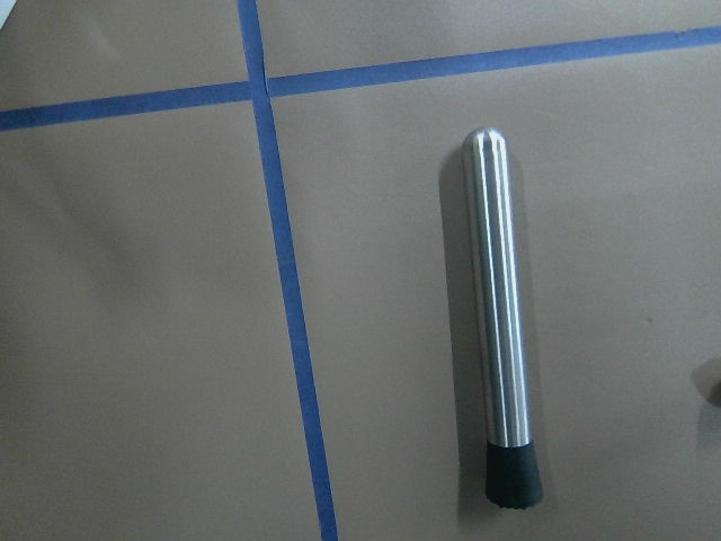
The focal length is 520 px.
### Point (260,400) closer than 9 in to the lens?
no

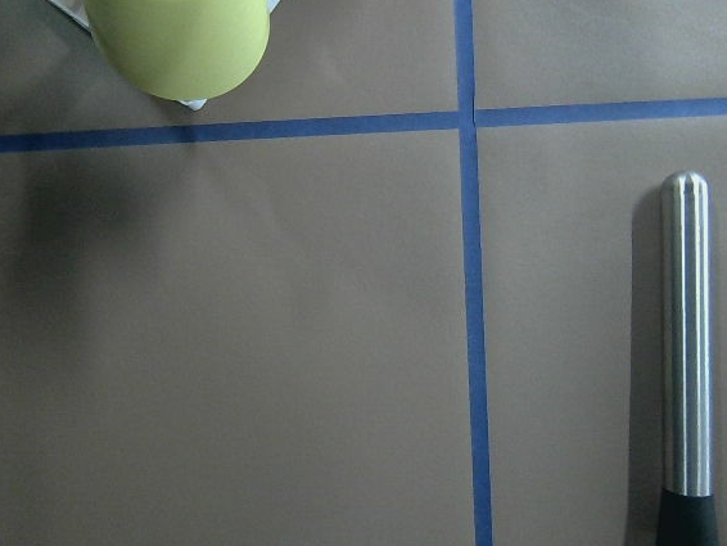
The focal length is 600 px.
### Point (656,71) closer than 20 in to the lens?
yes

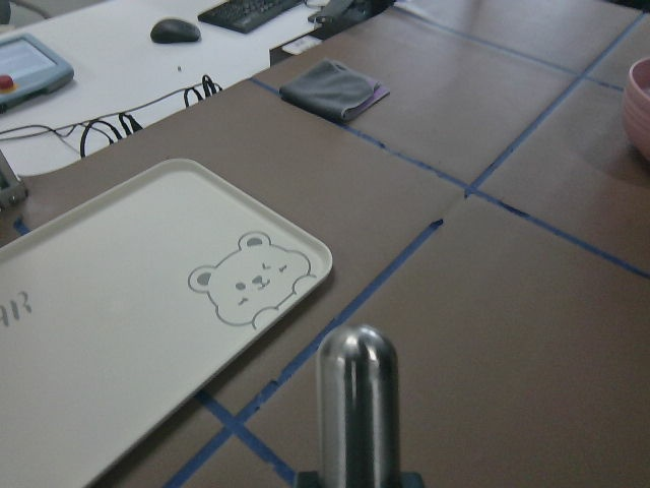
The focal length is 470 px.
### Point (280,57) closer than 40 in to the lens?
yes

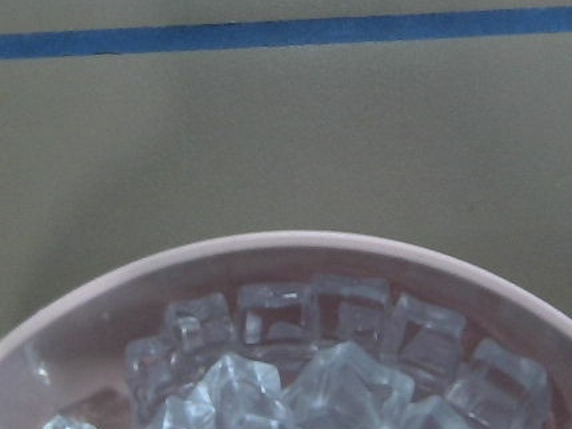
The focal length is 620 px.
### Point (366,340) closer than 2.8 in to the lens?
no

